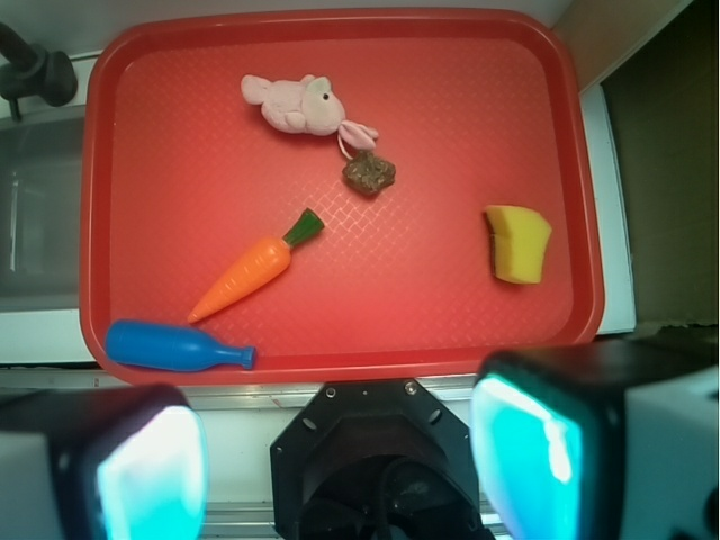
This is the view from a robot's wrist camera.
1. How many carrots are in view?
Just one
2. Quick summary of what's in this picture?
A red tray holding a pink plush toy, a brown rock-like lump, a toy carrot, a blue bottle and a yellow sponge, with gripper parts along the bottom edge.
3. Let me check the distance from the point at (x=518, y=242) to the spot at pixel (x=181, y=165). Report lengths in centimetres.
28.1 centimeters
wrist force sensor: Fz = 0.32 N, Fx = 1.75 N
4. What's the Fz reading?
0.32 N
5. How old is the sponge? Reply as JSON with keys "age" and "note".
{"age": null, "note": "can't tell the sponge's age from a photo"}
